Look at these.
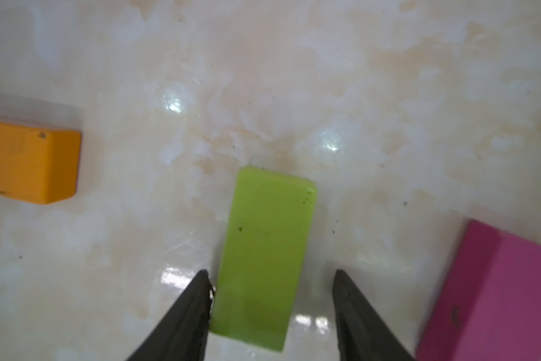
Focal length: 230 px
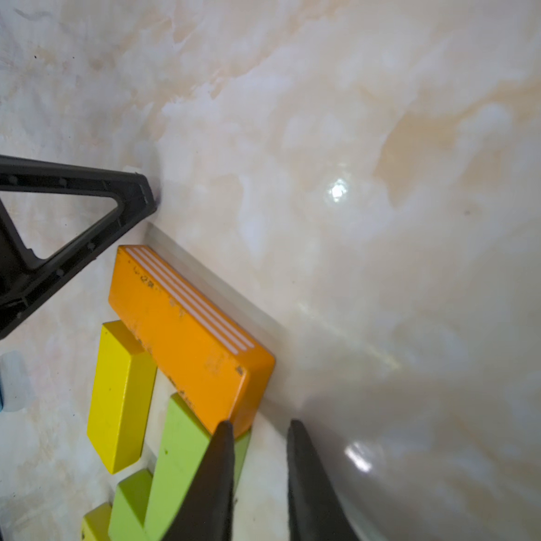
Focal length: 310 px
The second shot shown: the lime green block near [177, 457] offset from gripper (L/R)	3cm to the left
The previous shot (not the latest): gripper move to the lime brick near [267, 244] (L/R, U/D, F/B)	0cm to the left, then 3cm up, then 0cm back
